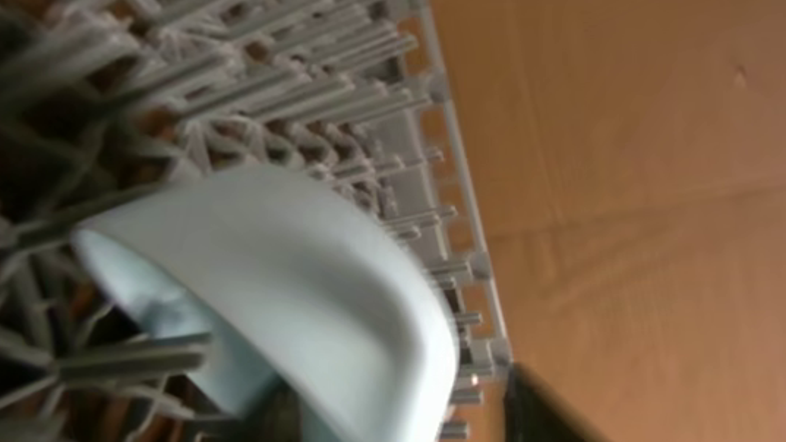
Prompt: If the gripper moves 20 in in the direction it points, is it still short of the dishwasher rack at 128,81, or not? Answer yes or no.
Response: No

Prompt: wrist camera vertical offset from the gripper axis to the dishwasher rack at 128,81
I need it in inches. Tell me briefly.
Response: Around 1.6 in up, I think.

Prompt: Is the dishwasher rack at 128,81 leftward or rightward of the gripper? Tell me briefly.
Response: Left, judging by the image.

